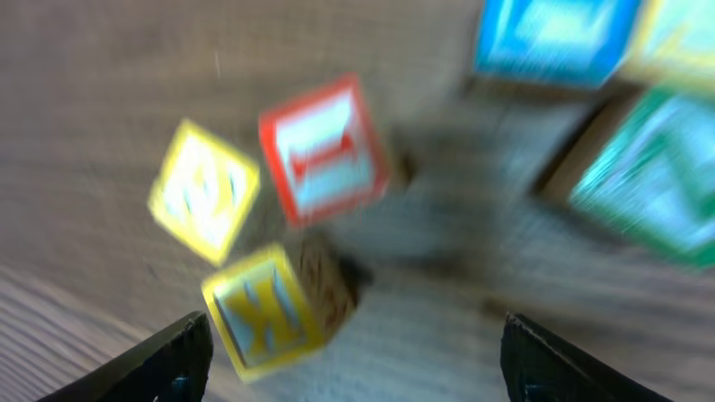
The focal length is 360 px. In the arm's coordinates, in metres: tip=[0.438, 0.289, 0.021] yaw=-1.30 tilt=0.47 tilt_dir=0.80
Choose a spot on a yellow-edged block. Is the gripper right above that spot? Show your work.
Yellow-edged block: pixel (207, 184)
Going straight down, the gripper lands at: (375, 300)
Offset right in the image ≈ -0.044 m
Offset up in the image ≈ 0.038 m
Image right, in the arm's axes = (cos(yaw), sin(yaw)) = (cos(-1.30), sin(-1.30)) = (0.267, -0.964)
Image up, in the arm's axes = (-sin(yaw), cos(yaw)) = (0.964, 0.267)
Move = offset right · image right + offset up · image up = -0.044 · (0.267, -0.964) + 0.038 · (0.964, 0.267) = (0.025, 0.053) m
Goal = tip + move = (0.438, 0.289) + (0.025, 0.053) = (0.463, 0.342) m
Length of the move = √(0.025² + 0.053²) = 0.059 m
Lined up (within 0.02 m)? 0.059 ≥ 0.02, so no
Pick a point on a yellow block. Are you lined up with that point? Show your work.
Yellow block: pixel (668, 60)
Going straight down, the gripper lands at: (375, 300)
Offset right in the image ≈ 0.067 m
Offset up in the image ≈ 0.065 m
Image right, in the arm's axes = (cos(yaw), sin(yaw)) = (cos(-1.30), sin(-1.30)) = (0.267, -0.964)
Image up, in the arm's axes = (-sin(yaw), cos(yaw)) = (0.964, 0.267)
Move = offset right · image right + offset up · image up = 0.067 · (0.267, -0.964) + 0.065 · (0.964, 0.267) = (0.081, -0.047) m
Goal = tip + move = (0.438, 0.289) + (0.081, -0.047) = (0.519, 0.242) m
Length of the move = √(0.081² + (-0.047)²) = 0.094 m
Lined up (within 0.02 m)? 0.094 ≥ 0.02, so no
